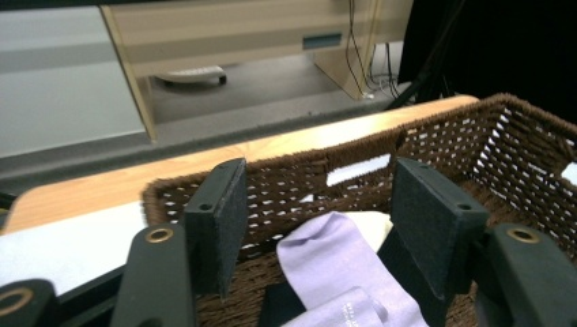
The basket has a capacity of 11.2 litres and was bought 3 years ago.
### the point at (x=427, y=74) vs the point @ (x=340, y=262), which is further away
The point at (x=427, y=74).

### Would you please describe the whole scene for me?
A black two-fingered gripper is held over a brown woven basket containing soft fabric items, including lilac, black and cream pieces. The basket rests on a surface with a light wooden edge. Behind it are furniture panels, some hanging cables and a grey floor.

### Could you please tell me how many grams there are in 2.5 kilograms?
There are 2,500 grams in 2.5 kilograms.

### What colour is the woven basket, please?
The woven basket is brown.

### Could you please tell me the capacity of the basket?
It is 11.2 litres.

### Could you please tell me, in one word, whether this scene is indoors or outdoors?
Indoors.

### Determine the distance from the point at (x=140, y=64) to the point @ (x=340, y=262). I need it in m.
About 1.284 meters.

